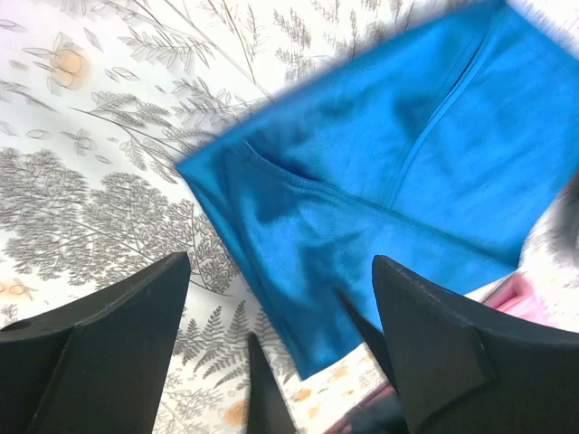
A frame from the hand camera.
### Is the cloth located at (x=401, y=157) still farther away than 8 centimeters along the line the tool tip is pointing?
Yes

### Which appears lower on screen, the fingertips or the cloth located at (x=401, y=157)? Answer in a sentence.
The fingertips are lower in the frame.

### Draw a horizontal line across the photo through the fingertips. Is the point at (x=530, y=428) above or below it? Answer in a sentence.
The point at (x=530, y=428) appears below the fingertips in the photo.

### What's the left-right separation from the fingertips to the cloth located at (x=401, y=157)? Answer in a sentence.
I need to move sideways to line up with the cloth located at (x=401, y=157), and the move is 8.1 centimeters right.

